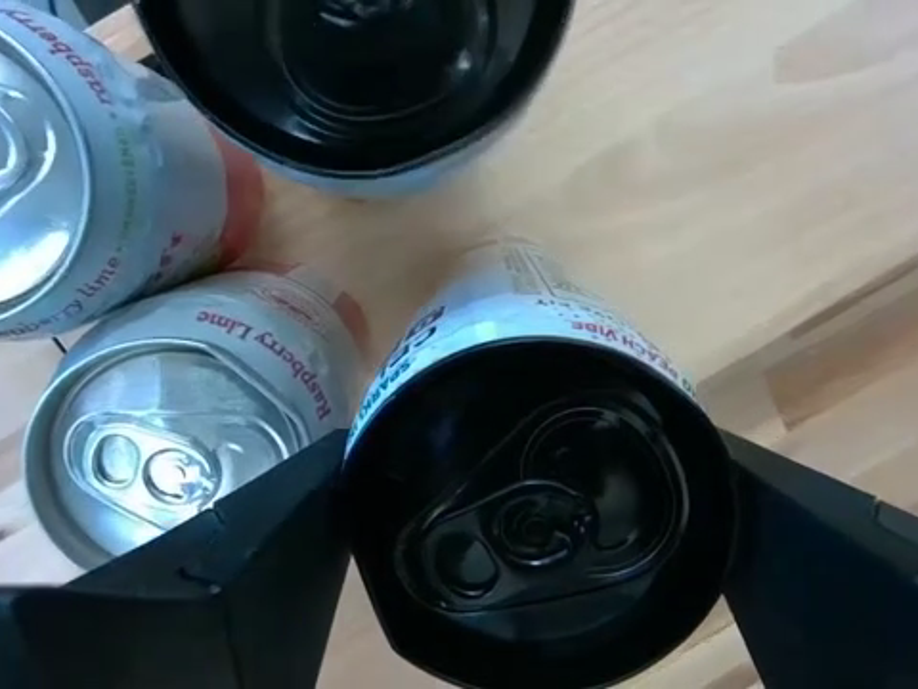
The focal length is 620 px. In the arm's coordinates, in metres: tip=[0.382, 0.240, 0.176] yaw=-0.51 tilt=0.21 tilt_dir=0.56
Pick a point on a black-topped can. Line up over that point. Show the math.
Black-topped can: at (528, 508)
Spot straight below the gripper: (528, 458)
Offset right in the picture ≈ -0.005 m
Offset up in the picture ≈ 0.002 m
Picture right, in the arm's axes = (cos(yaw), sin(yaw)) = (cos(-0.51), sin(-0.51)) = (0.873, -0.488)
Picture up, in the arm's axes = (-sin(yaw), cos(yaw)) = (0.488, 0.873)
Move = offset right × picture right + offset up × picture up = -0.005 × (0.873, -0.488) + 0.002 × (0.488, 0.873) = (-0.003, 0.004) m
Target = tip + move = (0.382, 0.240) + (-0.003, 0.004) = (0.379, 0.244) m
Distance to move = √((-0.003)² + 0.004²) = 0.005 m
Lined up before the move (within 0.02 m)? 0.005 < 0.02, so yes
